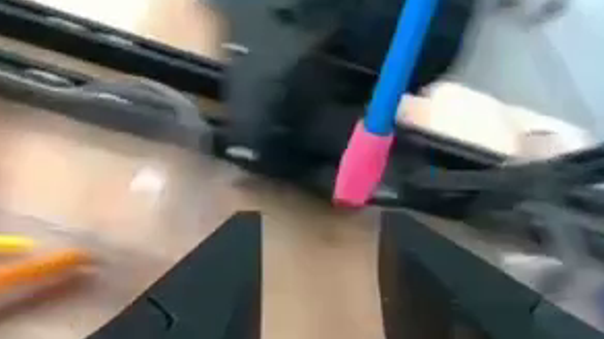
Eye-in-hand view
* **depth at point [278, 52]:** 47 centimetres
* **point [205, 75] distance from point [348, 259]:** 16 centimetres
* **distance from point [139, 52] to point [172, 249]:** 14 centimetres
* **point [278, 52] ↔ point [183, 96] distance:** 7 centimetres
